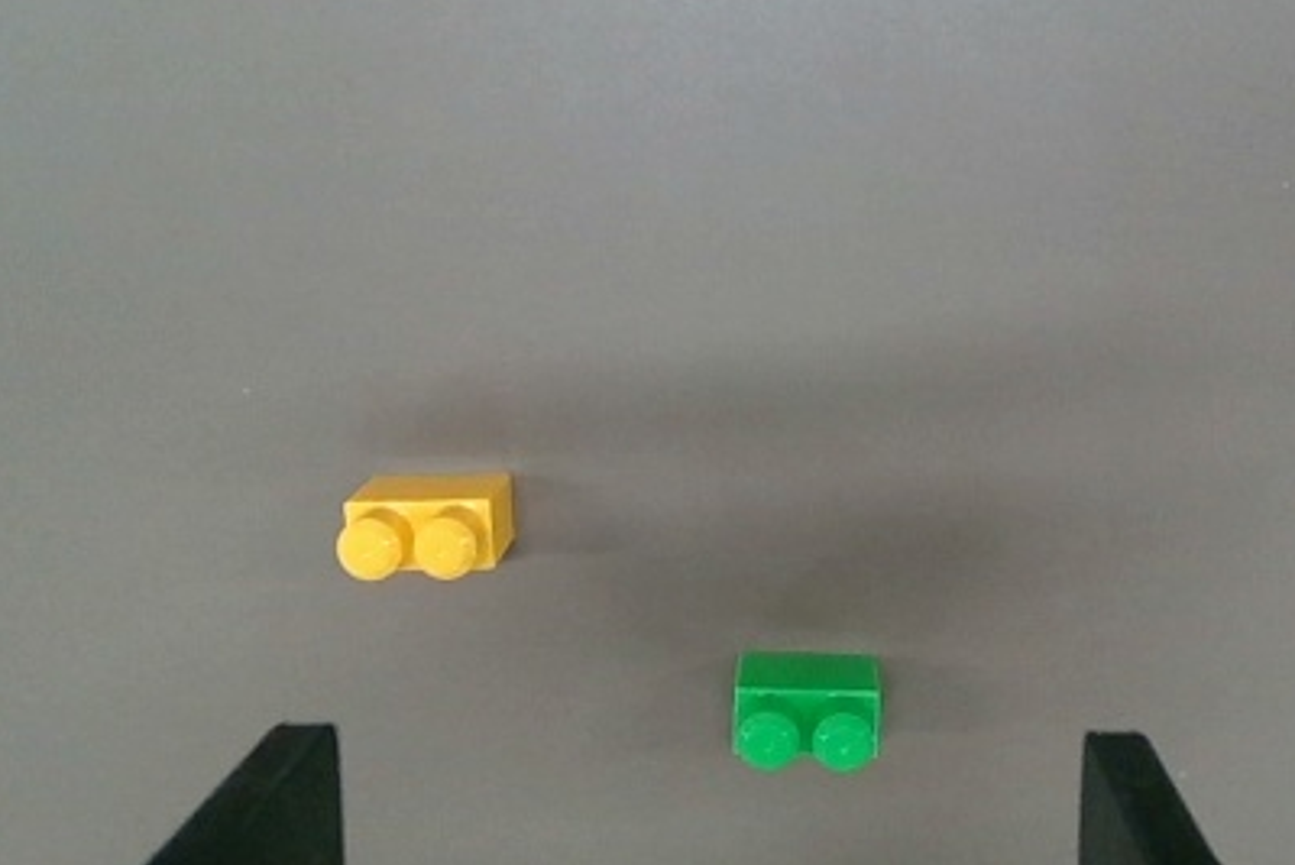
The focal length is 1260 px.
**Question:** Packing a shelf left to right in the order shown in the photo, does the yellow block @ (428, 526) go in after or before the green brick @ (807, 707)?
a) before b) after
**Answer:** a

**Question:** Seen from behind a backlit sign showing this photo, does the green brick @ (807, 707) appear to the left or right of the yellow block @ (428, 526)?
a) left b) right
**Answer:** a

